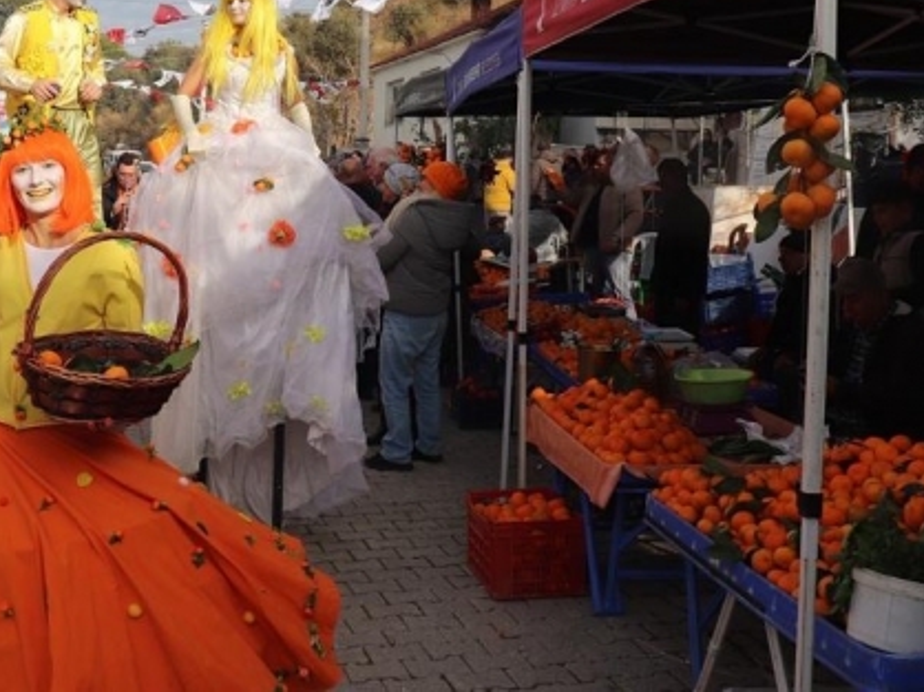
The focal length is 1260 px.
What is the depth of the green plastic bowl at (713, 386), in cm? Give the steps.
Edges: (674, 382), (751, 382)
Real span ≈ 32.7 cm
Span in the image = 751 - 674 = 77 px
Distance from the camera = focal length * real span / span in the image = 1260 * 32.7 / 77 = 535.1 cm
